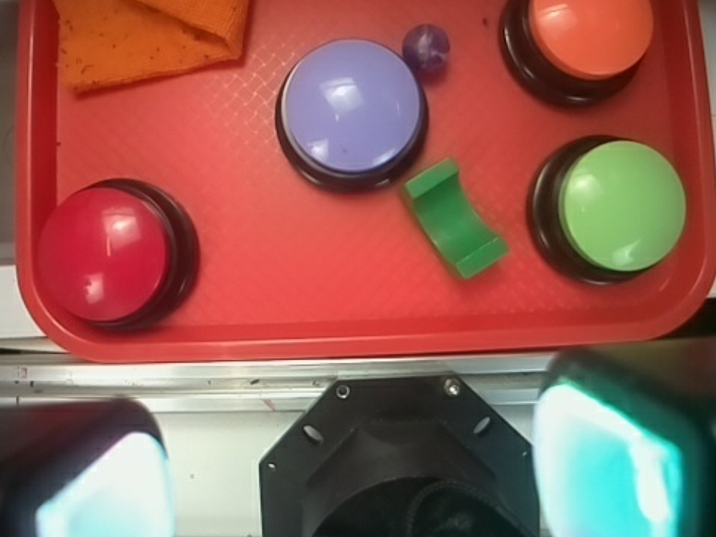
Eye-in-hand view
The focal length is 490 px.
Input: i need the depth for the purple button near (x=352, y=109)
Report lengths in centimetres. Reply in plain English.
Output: Looks like 25.5 centimeters.
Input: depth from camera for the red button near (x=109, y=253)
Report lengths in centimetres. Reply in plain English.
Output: Approximately 25.0 centimeters.
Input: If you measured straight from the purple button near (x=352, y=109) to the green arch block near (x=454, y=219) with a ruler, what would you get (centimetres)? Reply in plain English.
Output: My estimate is 8.4 centimeters.
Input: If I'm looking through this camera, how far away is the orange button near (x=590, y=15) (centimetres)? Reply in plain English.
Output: Around 25.6 centimeters.
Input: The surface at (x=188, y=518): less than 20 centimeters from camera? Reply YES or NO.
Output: NO
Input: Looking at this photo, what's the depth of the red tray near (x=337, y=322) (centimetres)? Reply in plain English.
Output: That's 28.7 centimeters.
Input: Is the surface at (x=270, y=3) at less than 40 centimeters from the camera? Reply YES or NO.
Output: YES
